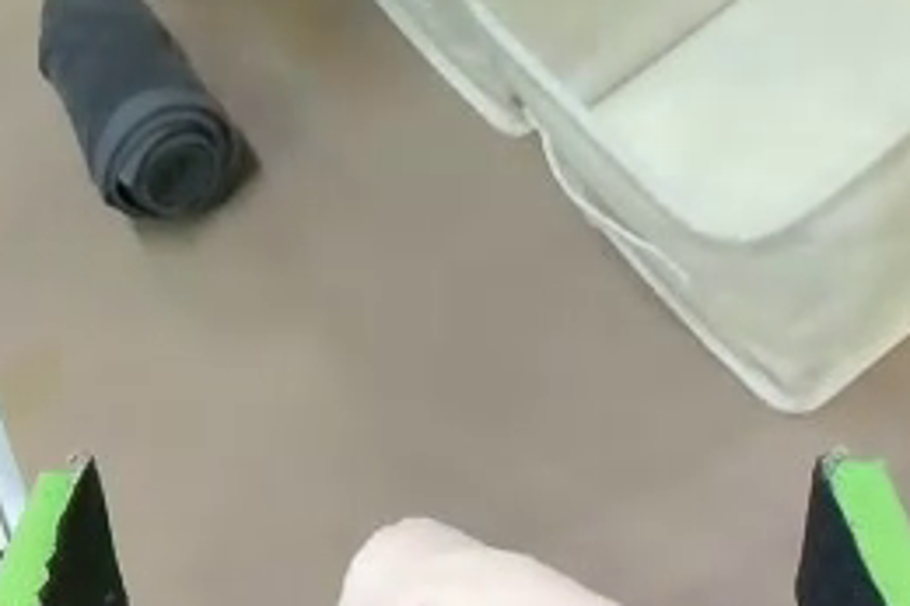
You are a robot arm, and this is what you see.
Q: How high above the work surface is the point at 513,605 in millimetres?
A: 75 mm.
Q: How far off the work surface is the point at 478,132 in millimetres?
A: 0 mm.
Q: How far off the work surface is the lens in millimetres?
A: 528 mm.
